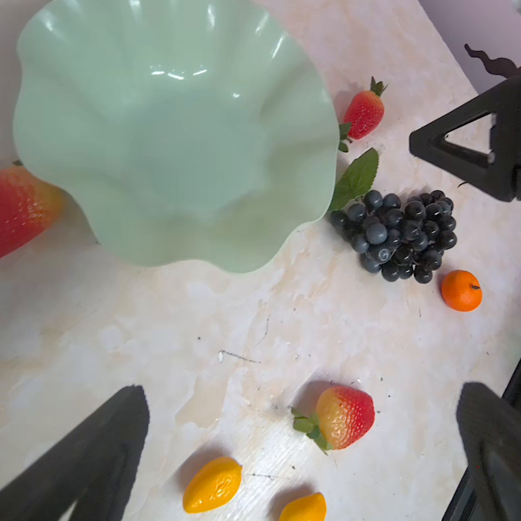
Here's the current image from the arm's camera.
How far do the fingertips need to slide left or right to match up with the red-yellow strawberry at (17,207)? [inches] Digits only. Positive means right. -6.8
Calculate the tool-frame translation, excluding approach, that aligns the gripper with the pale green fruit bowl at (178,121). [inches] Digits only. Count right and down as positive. -4.1, -1.0
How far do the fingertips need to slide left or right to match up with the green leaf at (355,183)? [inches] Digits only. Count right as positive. 2.2
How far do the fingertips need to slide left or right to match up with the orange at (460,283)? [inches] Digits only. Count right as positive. 7.0
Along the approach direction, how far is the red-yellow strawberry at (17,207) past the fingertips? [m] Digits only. 0.125
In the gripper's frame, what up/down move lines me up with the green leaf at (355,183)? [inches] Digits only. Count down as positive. 1.1
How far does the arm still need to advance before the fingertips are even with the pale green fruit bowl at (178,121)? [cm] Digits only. 24.0
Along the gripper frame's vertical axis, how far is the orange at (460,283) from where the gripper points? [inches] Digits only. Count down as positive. 5.3
